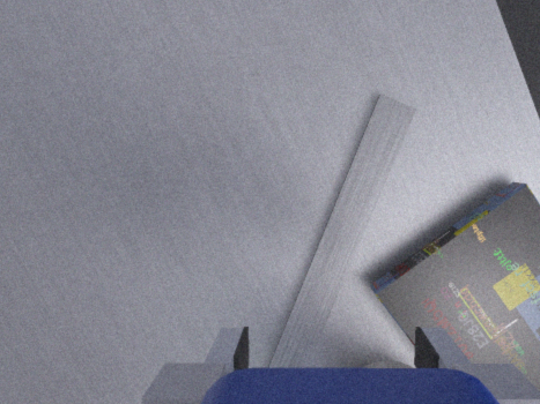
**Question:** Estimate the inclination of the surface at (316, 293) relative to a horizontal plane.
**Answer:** 0°

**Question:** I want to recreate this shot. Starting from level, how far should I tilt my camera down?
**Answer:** 83°

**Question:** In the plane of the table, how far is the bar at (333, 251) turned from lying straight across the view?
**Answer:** 69°

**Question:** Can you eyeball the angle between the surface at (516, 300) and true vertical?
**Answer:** 90°

